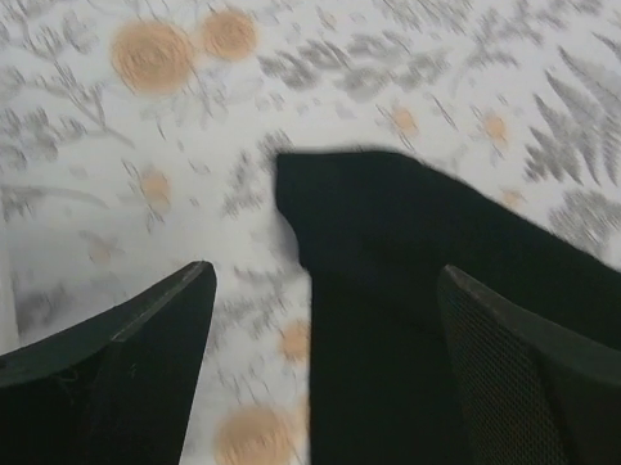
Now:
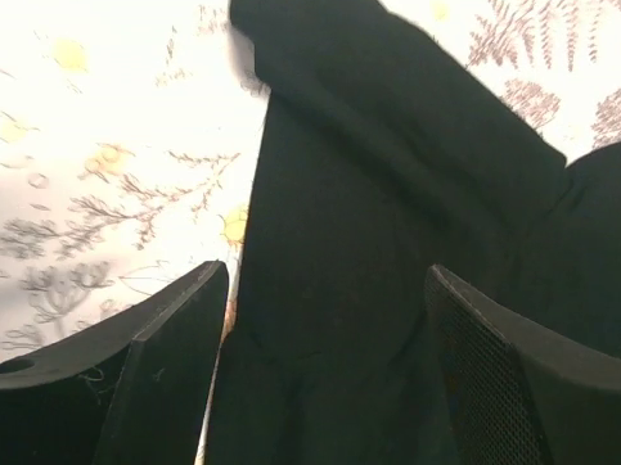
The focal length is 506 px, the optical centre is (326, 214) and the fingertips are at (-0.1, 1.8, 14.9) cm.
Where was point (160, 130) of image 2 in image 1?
[227, 249]
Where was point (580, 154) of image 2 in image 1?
out of view
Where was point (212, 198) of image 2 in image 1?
[273, 315]
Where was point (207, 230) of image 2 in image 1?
[267, 345]
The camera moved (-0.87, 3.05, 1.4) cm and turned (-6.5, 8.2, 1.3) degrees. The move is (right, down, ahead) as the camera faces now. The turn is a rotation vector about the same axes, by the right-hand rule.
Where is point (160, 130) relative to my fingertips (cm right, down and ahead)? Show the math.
Match in image 1: (227, 249)
Lens distortion: small
With the camera's turn undone = (227, 249) rotated by (6.5, -8.2, -1.3) degrees = (149, 195)
Parallax in y = 195 - 130 = 65 px
Pixels from centre = 195 - 214 = -19 px
Depth = (focal length × move down - pixels from centre × move ahead) / parallax = (506 × 3.05 - (-19) × 1.4) / 65 = (1543.3 - (-26.6)) / 65 = 1569.9 / 65 = 24.2 cm
Right of the camera = (x - centre x) × depth / focal length = (160 - 326) × 24.2 / 506 = -7.9 cm
Down from the camera = (y - centre y) × depth / focal length = (130 - 214) × 24.2 / 506 = -4.0 cm
Offset = (right, down, depth) - fingertips = (-7.9, -4.0, 24.2) - (-0.1, 1.8, 14.9) = (-7.8, -5.8, 9.3) cm
Between the fingers? no
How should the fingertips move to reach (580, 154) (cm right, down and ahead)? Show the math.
Match in image 1: out of view, so can't triangulate
Depth ≈ 32.8 cm
Right of the camera = (x - centre x) × depth / focal length = (580 - 326) × 32.8 / 506 = 16.5 cm
Down from the camera = (y - centre y) × depth / focal length = (154 - 214) × 32.8 / 506 = -3.9 cm
Offset = (right, down, depth) - fingertips = (16.5, -3.9, 32.8) - (-0.1, 1.8, 14.9) = (16.6, -5.7, 17.9) cm
Between the fingers? no
